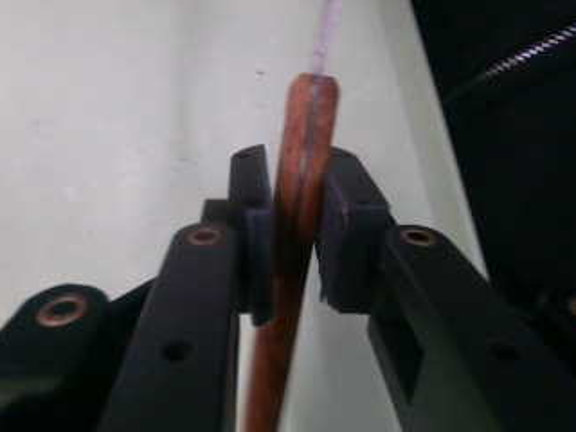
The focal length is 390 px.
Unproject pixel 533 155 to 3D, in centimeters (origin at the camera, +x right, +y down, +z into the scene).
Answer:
(10.2, -2.5, 16.8)

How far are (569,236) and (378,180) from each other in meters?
0.079

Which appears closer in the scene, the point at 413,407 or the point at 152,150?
the point at 413,407

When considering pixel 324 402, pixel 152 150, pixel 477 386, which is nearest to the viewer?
pixel 477 386

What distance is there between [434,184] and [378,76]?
0.182ft

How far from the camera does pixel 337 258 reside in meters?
0.084

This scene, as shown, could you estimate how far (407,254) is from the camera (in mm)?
74

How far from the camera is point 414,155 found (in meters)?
0.171

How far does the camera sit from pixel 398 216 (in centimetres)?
16.5

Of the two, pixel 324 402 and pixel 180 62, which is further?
pixel 180 62

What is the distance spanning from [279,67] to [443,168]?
8.5cm

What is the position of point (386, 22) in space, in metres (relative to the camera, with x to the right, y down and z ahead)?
(0.045, -0.090, 0.184)

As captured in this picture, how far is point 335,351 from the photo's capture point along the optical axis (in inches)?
6.02

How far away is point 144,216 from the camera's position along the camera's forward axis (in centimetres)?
16.5

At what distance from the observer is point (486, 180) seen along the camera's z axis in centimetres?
17.1

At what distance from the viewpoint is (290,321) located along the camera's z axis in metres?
0.097

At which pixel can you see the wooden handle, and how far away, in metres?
(296,224), 0.093 metres
